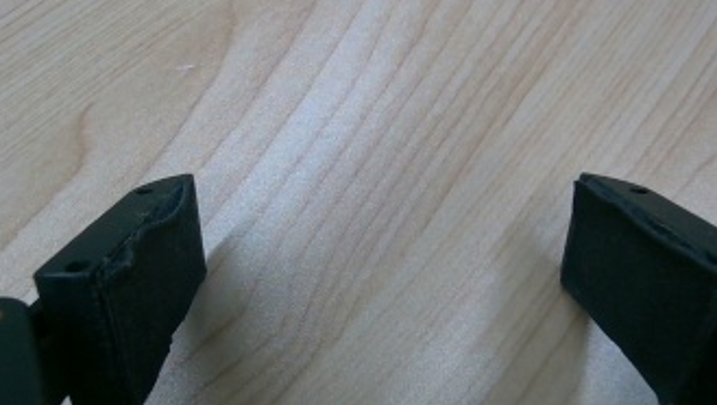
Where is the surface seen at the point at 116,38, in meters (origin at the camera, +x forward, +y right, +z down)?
(0.130, -0.067, -0.046)

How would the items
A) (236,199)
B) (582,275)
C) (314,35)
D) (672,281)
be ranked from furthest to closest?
(314,35) → (236,199) → (582,275) → (672,281)

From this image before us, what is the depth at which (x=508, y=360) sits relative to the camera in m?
0.09

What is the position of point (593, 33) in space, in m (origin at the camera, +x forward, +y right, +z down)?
(0.133, 0.065, -0.047)

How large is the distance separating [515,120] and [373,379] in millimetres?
72

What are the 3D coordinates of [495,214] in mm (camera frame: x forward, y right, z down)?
(108, 31, 3)

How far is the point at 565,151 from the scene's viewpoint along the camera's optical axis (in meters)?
0.12

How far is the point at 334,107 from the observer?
12.1 cm

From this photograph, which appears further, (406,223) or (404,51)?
(404,51)

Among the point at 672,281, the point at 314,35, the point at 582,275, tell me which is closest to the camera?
the point at 672,281

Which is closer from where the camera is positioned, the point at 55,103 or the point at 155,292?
the point at 155,292

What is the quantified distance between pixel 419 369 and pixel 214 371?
0.04 metres

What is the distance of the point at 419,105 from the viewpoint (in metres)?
0.12

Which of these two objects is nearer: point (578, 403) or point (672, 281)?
point (672, 281)

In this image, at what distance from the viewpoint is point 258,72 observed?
0.411 feet

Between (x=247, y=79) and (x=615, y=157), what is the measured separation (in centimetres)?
9.4

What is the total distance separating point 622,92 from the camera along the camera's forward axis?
124 mm

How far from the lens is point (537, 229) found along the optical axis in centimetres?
10.7

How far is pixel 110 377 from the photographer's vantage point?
0.06m

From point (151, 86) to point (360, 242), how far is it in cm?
7.0

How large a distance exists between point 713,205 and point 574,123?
0.04 metres

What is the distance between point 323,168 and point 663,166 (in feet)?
0.27

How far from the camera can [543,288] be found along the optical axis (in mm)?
101
